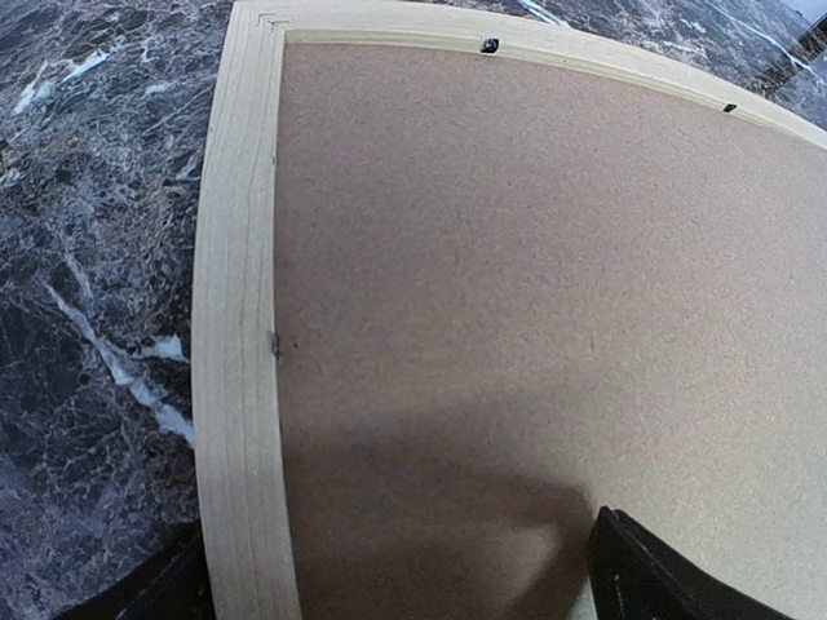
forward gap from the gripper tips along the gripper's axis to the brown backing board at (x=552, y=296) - 4.7 cm
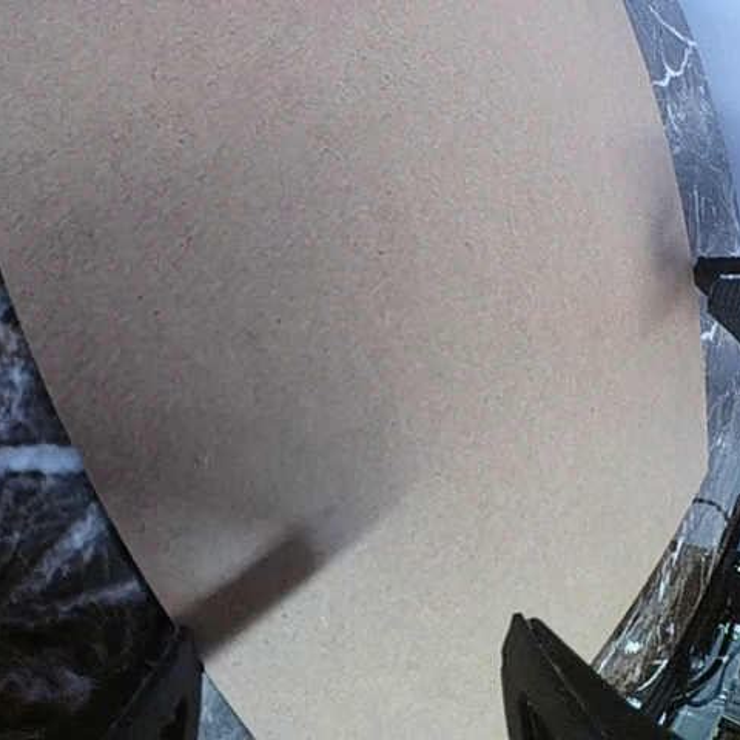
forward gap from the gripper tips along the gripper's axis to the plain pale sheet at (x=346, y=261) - 5.1 cm
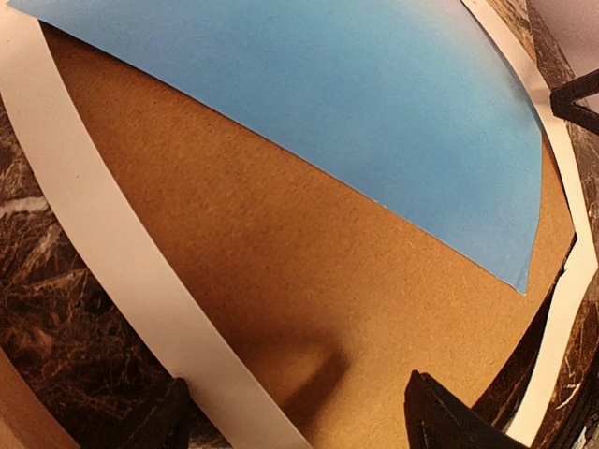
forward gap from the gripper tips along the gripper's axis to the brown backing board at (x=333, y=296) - 3.2 cm
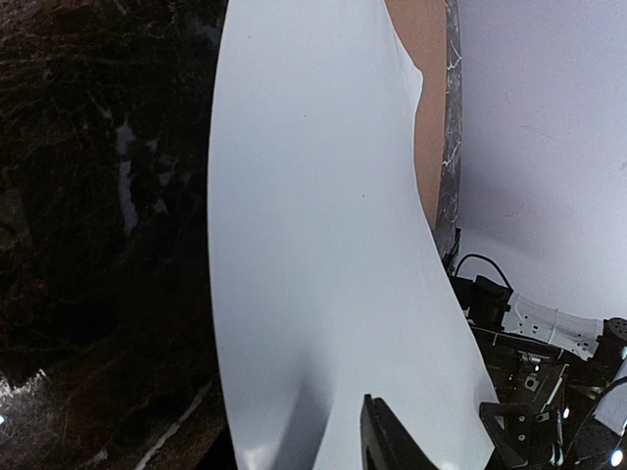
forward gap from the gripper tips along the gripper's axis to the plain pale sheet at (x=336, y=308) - 6.7 cm
